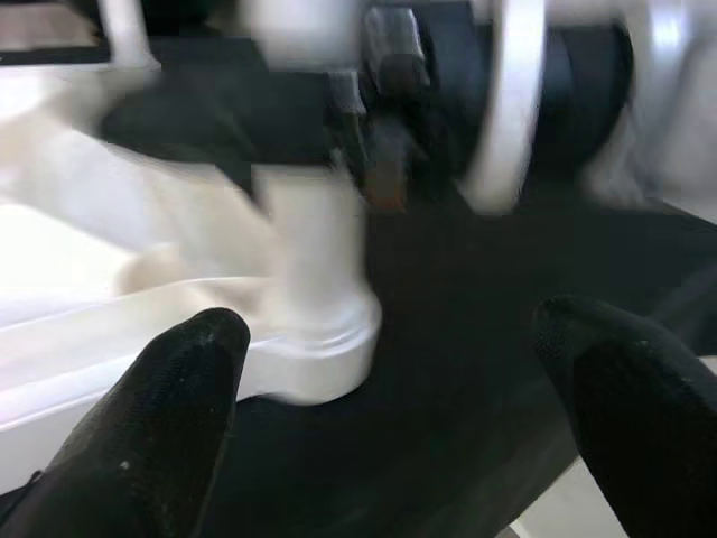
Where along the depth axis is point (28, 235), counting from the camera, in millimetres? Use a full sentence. Point (28, 235) is at a depth of 227 millimetres.
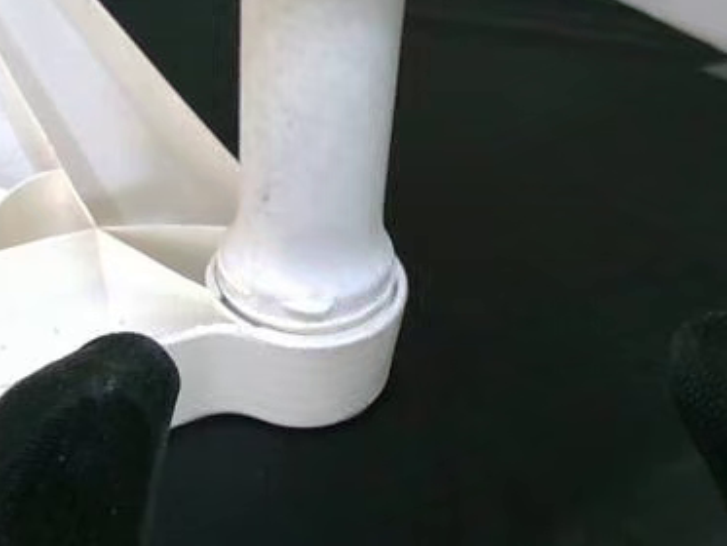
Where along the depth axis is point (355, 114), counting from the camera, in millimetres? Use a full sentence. Point (355, 114) is at a depth of 186 millimetres.
